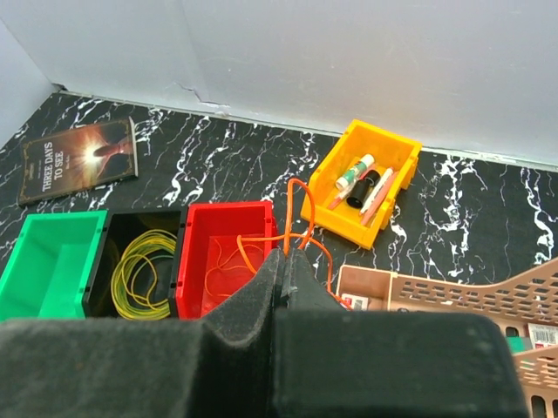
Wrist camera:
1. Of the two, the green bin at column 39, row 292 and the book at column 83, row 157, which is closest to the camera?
green bin
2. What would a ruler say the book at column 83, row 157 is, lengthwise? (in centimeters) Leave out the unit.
20.7
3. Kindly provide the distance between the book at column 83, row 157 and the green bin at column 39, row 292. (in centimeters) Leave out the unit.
27.0
